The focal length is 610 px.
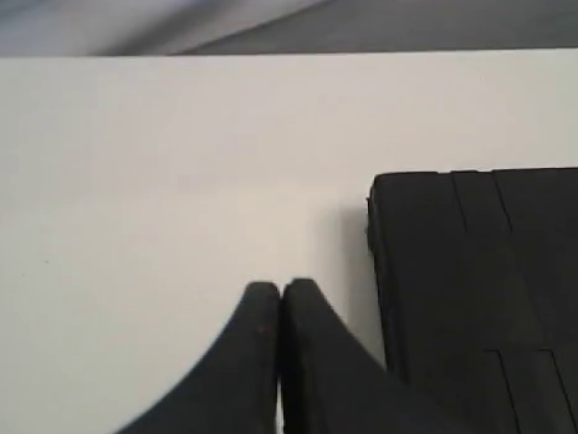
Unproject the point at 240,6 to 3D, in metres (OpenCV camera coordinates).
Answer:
(-0.083, -0.361, 1.034)

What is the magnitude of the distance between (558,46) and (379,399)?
1169 mm

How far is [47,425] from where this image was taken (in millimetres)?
503

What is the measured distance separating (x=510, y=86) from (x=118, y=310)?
0.52 meters

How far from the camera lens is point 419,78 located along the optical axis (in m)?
0.76

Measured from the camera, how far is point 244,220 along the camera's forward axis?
63.1cm

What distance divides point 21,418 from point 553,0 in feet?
3.25

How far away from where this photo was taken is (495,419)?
425 millimetres

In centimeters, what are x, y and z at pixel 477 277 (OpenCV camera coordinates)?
(15.1, 4.8, 49.9)

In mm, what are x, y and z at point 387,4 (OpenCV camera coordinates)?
(167, -363, 1034)

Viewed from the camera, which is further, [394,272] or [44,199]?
[44,199]

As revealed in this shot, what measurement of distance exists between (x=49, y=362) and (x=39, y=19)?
72.3cm

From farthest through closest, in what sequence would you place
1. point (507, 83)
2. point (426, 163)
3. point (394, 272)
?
1. point (507, 83)
2. point (426, 163)
3. point (394, 272)

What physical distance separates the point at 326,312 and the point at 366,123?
25.00 inches

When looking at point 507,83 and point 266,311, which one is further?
point 507,83

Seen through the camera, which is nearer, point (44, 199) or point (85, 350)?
point (85, 350)

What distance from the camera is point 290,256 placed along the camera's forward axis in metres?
0.60

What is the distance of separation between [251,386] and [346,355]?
16mm

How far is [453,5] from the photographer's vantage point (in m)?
1.03

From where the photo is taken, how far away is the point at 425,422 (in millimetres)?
70

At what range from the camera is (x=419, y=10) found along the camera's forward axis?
1044 mm

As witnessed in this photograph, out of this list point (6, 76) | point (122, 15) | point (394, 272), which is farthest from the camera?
point (122, 15)

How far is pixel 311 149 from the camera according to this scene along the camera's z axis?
69.3 centimetres
